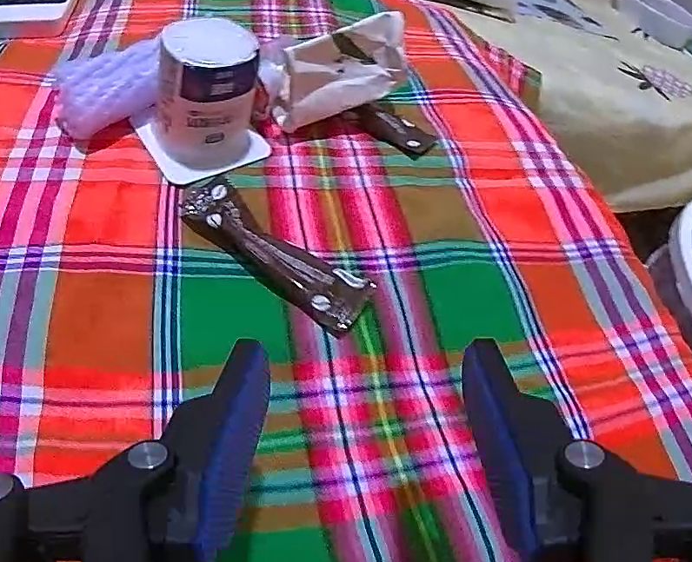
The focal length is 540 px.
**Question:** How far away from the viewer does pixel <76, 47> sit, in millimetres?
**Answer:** about 300 millimetres

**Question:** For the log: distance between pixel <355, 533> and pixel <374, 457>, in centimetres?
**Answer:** about 3.0 centimetres

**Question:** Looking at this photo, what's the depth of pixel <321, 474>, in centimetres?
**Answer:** about 17.5 centimetres

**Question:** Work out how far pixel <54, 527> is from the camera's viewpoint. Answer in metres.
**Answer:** about 0.067 metres

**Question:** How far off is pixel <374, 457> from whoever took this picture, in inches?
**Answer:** about 7.3 inches

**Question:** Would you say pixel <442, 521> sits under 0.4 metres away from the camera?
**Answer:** yes

